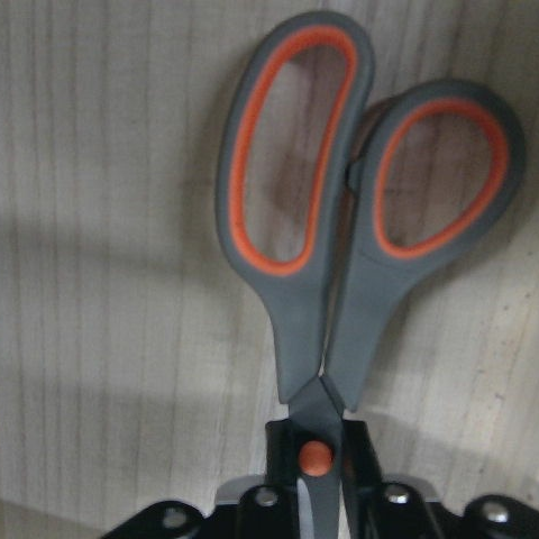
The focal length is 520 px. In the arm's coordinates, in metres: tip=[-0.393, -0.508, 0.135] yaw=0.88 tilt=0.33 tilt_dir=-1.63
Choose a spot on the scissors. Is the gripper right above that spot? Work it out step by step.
Scissors: at (321, 371)
Where the gripper would land: (316, 457)
Gap right in the image ≈ 0.002 m
Gap up in the image ≈ 0.033 m
Image right, in the arm's axes = (cos(yaw), sin(yaw)) = (cos(0.88), sin(0.88)) = (0.637, 0.771)
Image up, in the arm's axes = (-sin(yaw), cos(yaw)) = (-0.771, 0.637)
Move = gap right × image right + gap up × image up = 0.002 × (0.637, 0.771) + 0.033 × (-0.771, 0.637) = (-0.024, 0.023) m
Target = tip + move = (-0.393, -0.508) + (-0.024, 0.023) = (-0.417, -0.485) m
Distance to move = √((-0.024)² + 0.023²) = 0.033 m
Lined up (within 0.02 m)? 0.033 ≥ 0.02, so no
